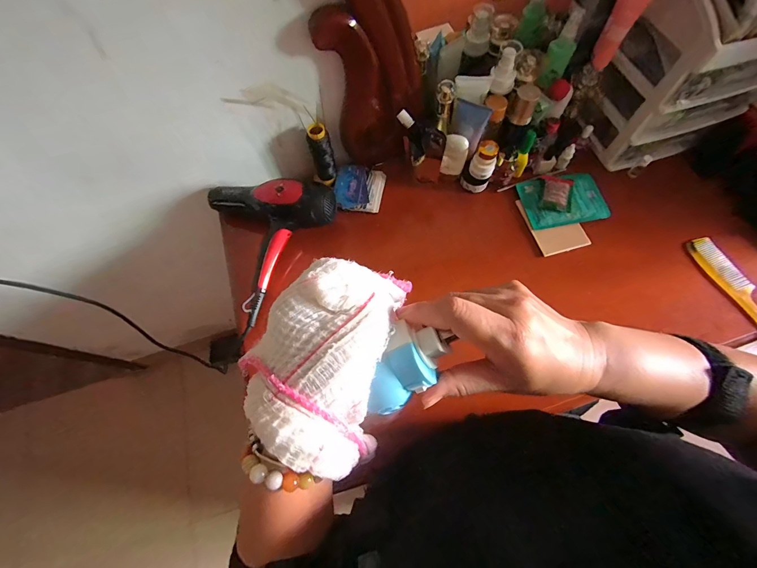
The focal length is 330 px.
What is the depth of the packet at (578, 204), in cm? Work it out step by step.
Edges: (523, 207), (603, 196)
Real size ~ 14.9 cm
Size in the image = sqrt((603 - 523)**2 + (207 - 196)**2) = 81 px
Depth = focal length * real size / size in the image = 330 * 14.9 / 81 = 60.7 cm
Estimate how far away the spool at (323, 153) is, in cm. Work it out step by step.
Edges: (313, 123), (330, 186)
Real size ~ 11.9 cm
Size in the image = sqrt((330 - 313)**2 + (186 - 123)**2) = 65 px
Depth = focal length * real size / size in the image = 330 * 11.9 / 65 = 60.4 cm
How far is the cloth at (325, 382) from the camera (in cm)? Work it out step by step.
Edges: (345, 259), (297, 473)
Real size ~ 14.7 cm
Size in the image = sqrt((345 - 297)**2 + (473 - 259)**2) = 219 px
Depth = focal length * real size / size in the image = 330 * 14.7 / 219 = 22.2 cm
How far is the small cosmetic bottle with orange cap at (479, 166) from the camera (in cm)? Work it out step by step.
Edges: (492, 140), (468, 192)
Real size ~ 10.4 cm
Size in the image = sqrt((492 - 468)**2 + (192 - 140)**2) = 57 px
Depth = focal length * real size / size in the image = 330 * 10.4 / 57 = 60.2 cm
